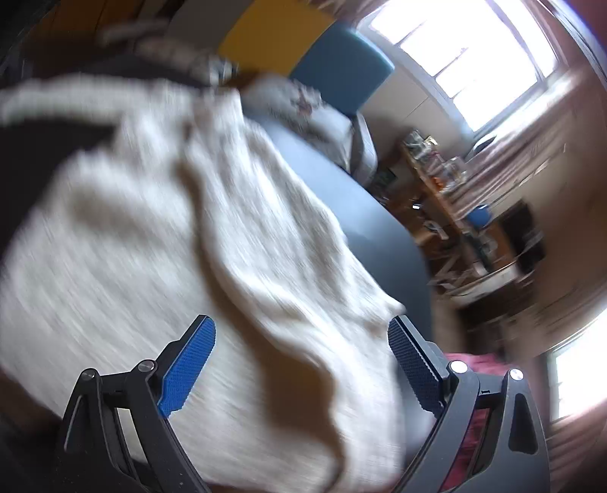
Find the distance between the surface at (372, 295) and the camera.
I'd say 10.3 in.
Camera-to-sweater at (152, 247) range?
6.3 in or so.
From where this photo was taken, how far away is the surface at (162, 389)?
The camera is 2.3 in from the surface at (162, 389).
